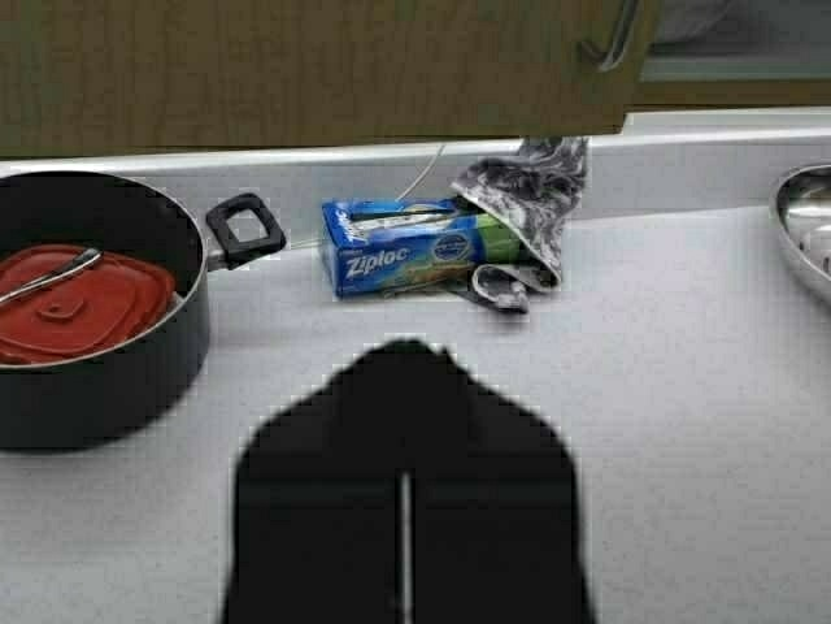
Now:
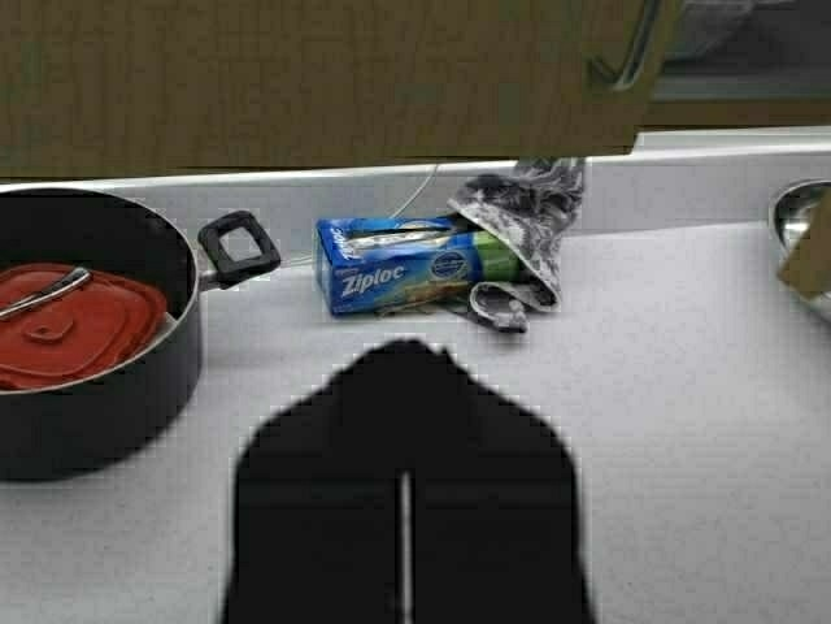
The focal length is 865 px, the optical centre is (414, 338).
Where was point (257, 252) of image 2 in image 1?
[265, 233]
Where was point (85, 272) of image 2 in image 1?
[96, 252]
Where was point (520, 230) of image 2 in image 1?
[522, 213]
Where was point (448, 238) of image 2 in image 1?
[451, 221]
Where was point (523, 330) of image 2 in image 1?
[524, 311]
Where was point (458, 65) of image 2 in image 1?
[450, 45]
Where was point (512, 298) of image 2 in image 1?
[513, 279]
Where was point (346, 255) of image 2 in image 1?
[350, 237]
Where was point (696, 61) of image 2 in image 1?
[684, 41]
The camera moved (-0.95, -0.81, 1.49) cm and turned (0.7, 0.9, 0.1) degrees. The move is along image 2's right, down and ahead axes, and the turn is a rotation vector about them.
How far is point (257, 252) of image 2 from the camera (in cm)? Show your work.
Match in image 1: (265, 233)
Lens distortion: small
Corrected for the turn = (265, 233) rotated by (-0.7, -0.9, -0.1) degrees = (251, 244)
Shift in y = 244 − 252 = -8 px, too small to triangulate
Depth ≈ 79.3 cm
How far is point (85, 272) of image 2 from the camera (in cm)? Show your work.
Match in image 1: (96, 252)
Lens distortion: small
Corrected for the turn = (96, 252) rotated by (-0.7, -0.9, -0.1) degrees = (81, 263)
Shift in y = 263 − 272 = -9 px, too small to triangulate
Depth ≈ 73.9 cm
